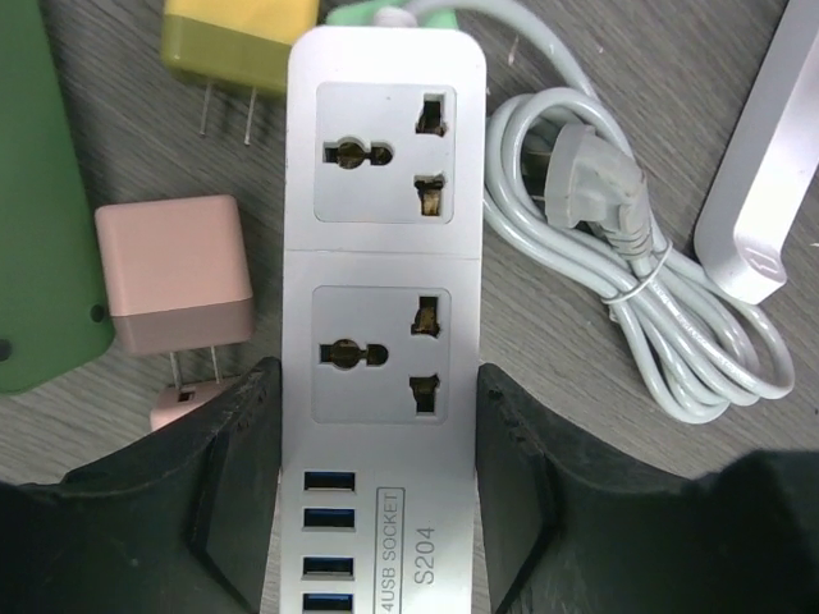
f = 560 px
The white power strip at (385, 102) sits 69 mm from the gripper's fingertips.
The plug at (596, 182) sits 104 mm from the gripper's fingertips.
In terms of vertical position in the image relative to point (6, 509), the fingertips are further up.
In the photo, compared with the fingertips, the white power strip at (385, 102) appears higher.
